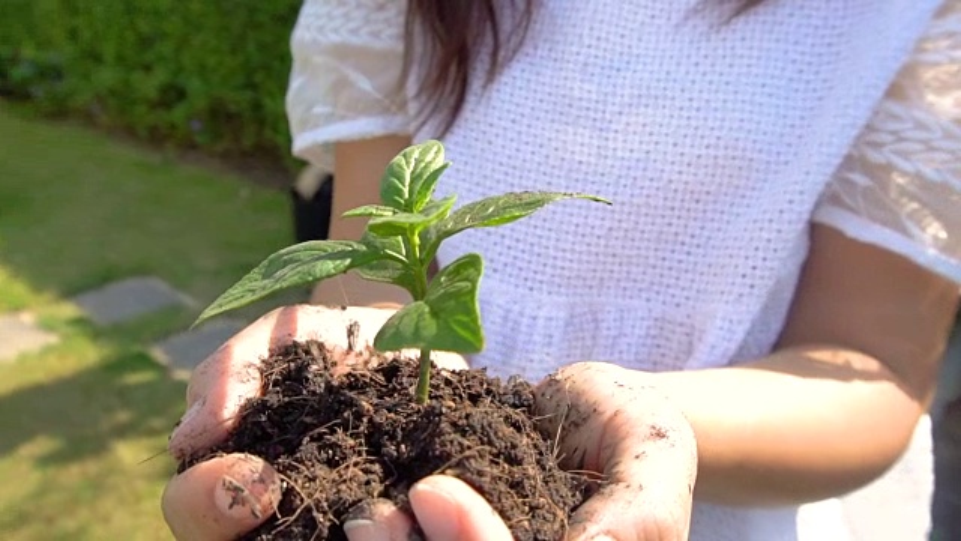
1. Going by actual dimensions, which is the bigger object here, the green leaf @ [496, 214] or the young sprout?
the young sprout
